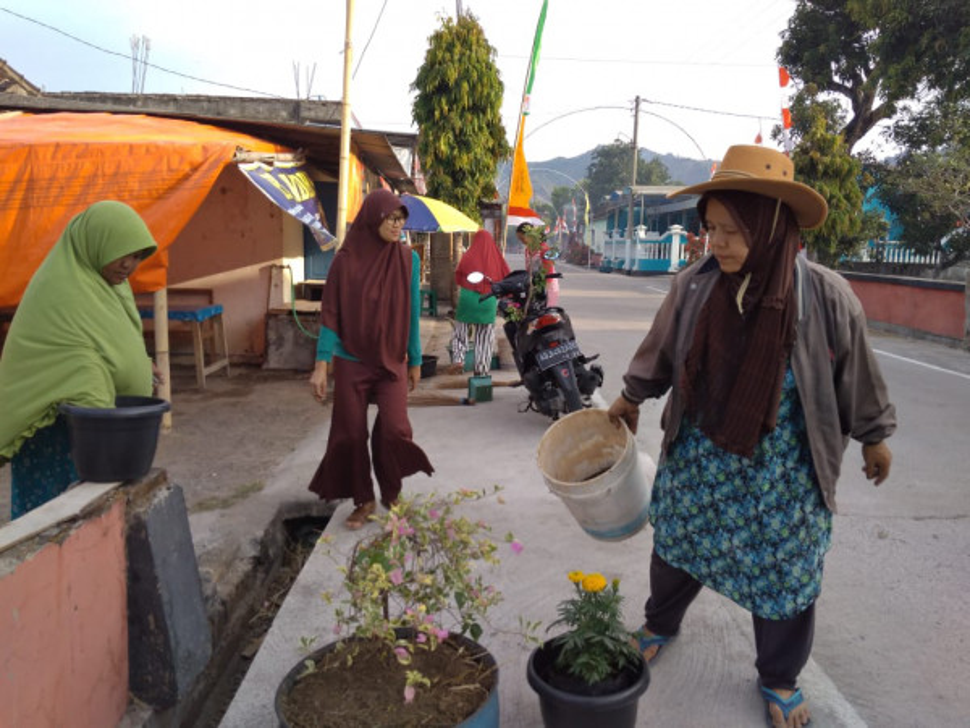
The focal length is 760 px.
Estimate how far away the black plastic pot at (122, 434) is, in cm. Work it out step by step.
Edge pixels: (61, 410), (169, 410)
Real size: about 32.6 cm
Apparent size = 169 - 61 = 108 px
Distance from the camera = focal length * real size / apparent size = 760 * 32.6 / 108 = 229.4 cm
